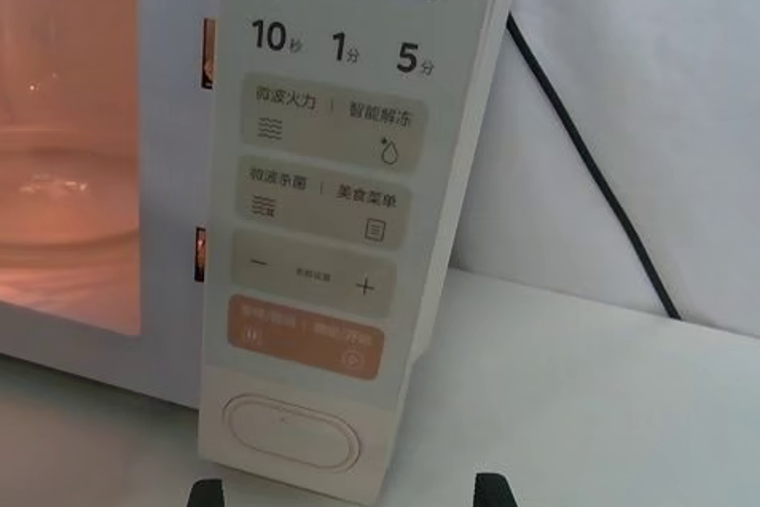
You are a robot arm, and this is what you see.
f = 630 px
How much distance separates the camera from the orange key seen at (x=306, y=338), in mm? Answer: 233 mm.
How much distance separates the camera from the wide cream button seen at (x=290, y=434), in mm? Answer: 255 mm.
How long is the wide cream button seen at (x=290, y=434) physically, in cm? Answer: 5.7 cm.
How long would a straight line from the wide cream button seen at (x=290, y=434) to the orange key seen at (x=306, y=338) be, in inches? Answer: 1.8 in.
